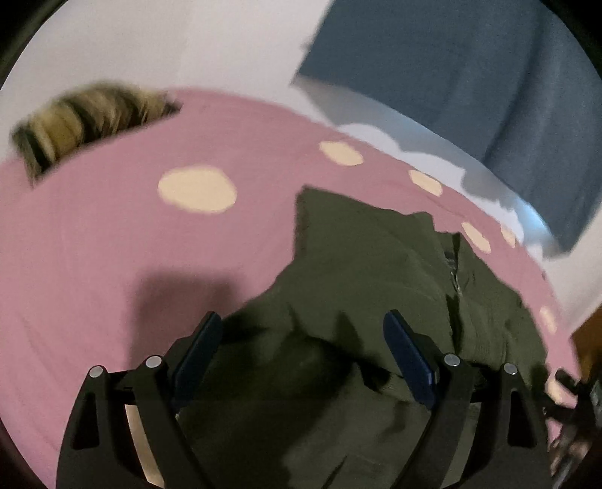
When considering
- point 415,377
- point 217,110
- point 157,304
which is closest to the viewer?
point 415,377

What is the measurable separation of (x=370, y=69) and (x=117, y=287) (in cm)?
77.2

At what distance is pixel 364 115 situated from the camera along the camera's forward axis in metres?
0.699

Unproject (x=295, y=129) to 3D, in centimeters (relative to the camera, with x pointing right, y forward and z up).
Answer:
(-2.3, 49.2, 29.6)

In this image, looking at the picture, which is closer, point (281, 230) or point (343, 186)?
point (281, 230)

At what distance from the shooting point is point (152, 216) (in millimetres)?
204

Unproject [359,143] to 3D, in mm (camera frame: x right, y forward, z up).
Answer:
(150, 574, 306)

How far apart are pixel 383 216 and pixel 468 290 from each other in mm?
183

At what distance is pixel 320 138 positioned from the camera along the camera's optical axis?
1.612 ft

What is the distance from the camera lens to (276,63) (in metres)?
0.631

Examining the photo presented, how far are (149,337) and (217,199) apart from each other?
0.177 meters

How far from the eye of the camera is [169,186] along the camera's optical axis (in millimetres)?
245

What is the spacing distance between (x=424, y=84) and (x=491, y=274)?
0.583m

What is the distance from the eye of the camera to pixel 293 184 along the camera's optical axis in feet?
1.094

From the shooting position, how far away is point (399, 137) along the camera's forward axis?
2.343ft

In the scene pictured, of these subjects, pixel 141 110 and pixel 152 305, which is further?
pixel 141 110

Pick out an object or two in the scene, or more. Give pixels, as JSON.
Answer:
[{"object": "dark olive zip jacket", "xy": [361, 271]}, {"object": "blue curtain", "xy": [470, 75]}, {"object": "striped yellow-and-black cloth", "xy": [87, 121]}]

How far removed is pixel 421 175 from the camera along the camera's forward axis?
0.556 m
